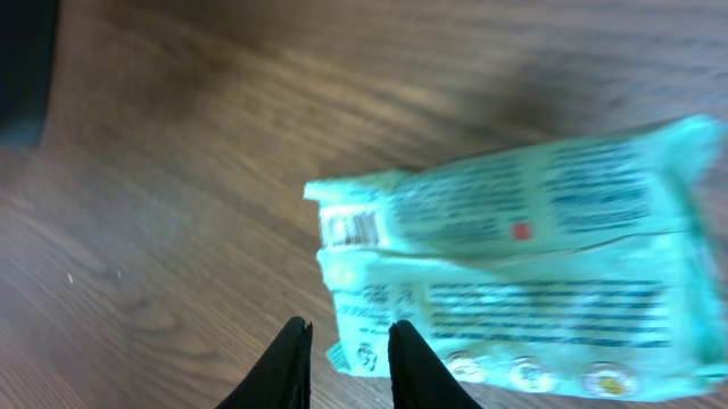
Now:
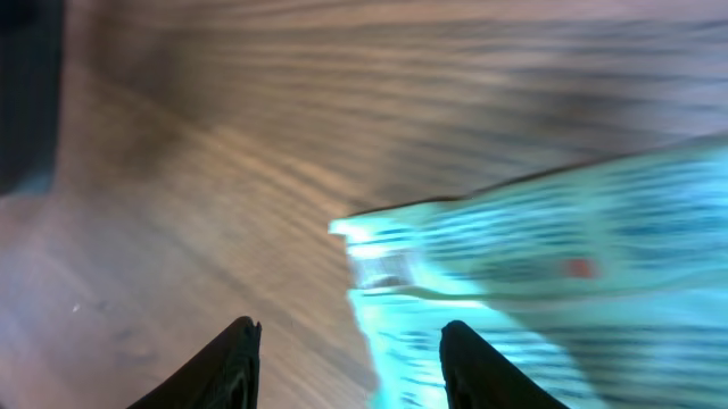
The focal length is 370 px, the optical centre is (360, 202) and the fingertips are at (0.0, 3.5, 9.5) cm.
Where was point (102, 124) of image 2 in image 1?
[118, 59]
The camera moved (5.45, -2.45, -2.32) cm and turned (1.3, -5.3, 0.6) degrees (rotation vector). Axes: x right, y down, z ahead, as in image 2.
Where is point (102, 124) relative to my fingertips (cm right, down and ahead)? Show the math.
Match in image 1: (118, 59)
Lens distortion: small
Without the rotation = (118, 59) rotated by (-1.3, 5.3, -0.6) degrees = (165, 78)
Parallax in x = 165 - 102 = 63 px
Pixels from centre = 165 - 360 = -195 px
Depth = (focal length × move right - pixels from centre × move ahead) / parallax = (370 × 5.45 - (-195) × (-2.32)) / 63 = (2016.5 - 452.4) / 63 = 1564.1 / 63 = 24.8 cm
Right of the camera = (x - centre x) × depth / focal length = (102 - 360) × 24.8 / 370 = -17.3 cm
Down from the camera = (y - centre y) × depth / focal length = (124 - 202) × 24.8 / 370 = -5.2 cm
Offset = (right, down, depth) - fingertips = (-17.3, -5.2, 24.8) - (0.0, 3.5, 9.5) = (-17.3, -8.7, 15.3) cm
Between the fingers? no
